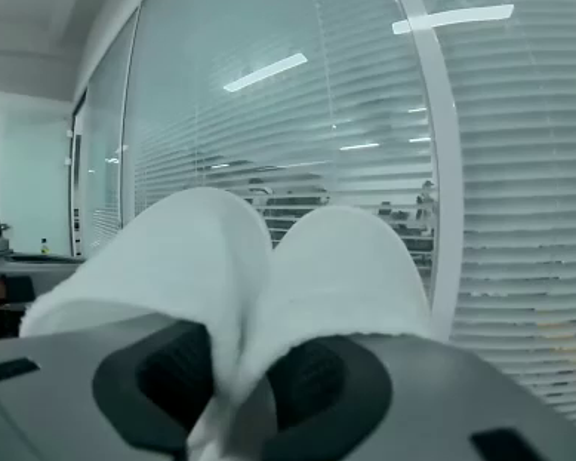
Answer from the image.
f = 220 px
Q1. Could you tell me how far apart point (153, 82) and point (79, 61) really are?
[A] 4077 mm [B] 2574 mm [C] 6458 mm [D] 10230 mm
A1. [B] 2574 mm

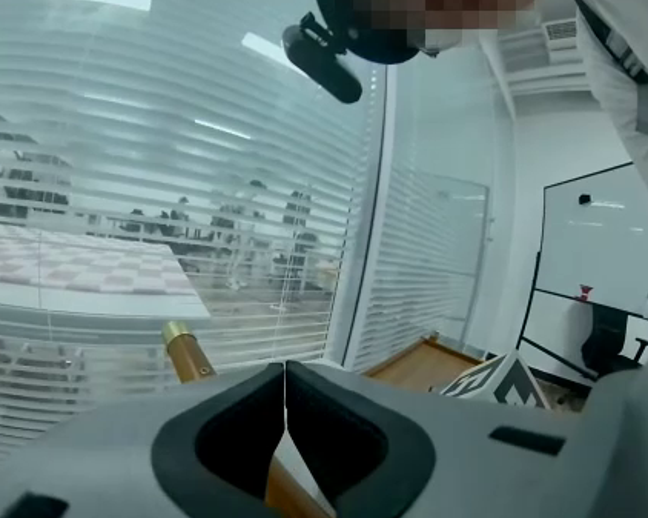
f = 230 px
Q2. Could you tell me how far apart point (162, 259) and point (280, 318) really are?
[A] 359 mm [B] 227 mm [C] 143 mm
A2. [B] 227 mm

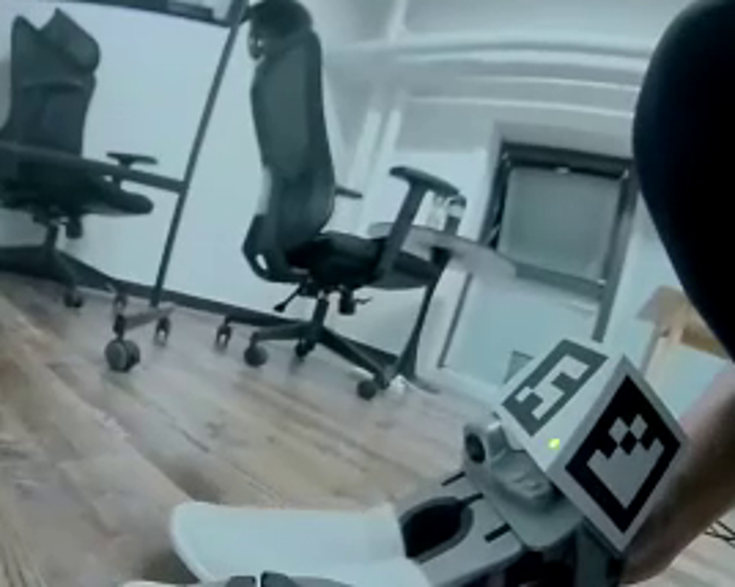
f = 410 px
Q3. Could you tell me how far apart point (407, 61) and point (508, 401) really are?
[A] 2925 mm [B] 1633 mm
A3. [A] 2925 mm

